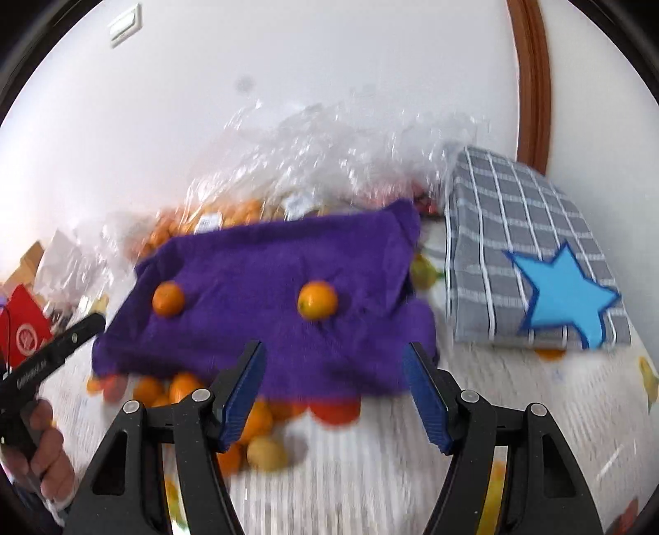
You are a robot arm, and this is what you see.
What depth would a depth sensor at the camera report for the point at (x=251, y=117)? 0.370 m.
How far from the camera would you say the point at (x=250, y=354) is? 0.093 m.
Which is closer to the camera if you compare the point at (x=220, y=335) and the point at (x=371, y=103)? The point at (x=220, y=335).
Compute the norm of the vector from the point at (x=248, y=188) to the point at (x=141, y=176). 0.293 m.
Estimate, in the real 3D scene, the distance from the point at (x=371, y=103) to the point at (x=220, y=335). 0.434 m.
Estimate, in the real 3D scene, the distance from the point at (x=250, y=354) to the point at (x=204, y=133). 0.471 m.
how far away is the point at (x=204, y=133) from the camera in this shot 0.377 m.
